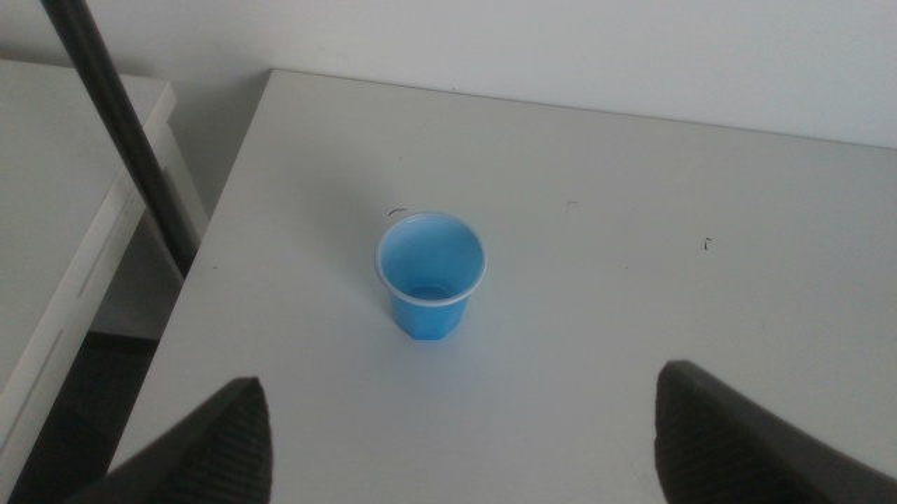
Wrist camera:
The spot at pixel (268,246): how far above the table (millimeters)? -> 0 mm
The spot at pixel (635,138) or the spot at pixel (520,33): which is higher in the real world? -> The spot at pixel (520,33)
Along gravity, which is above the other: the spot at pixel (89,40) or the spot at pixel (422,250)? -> The spot at pixel (89,40)
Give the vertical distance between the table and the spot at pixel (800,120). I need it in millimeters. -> 28 mm
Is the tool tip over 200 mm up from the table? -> Yes
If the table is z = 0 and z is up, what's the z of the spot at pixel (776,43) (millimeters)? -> 102 mm
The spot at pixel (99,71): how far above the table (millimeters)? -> 173 mm
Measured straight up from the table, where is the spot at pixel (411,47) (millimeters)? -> 47 mm
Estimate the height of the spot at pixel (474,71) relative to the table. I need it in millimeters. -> 30 mm
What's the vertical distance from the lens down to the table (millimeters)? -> 416 mm
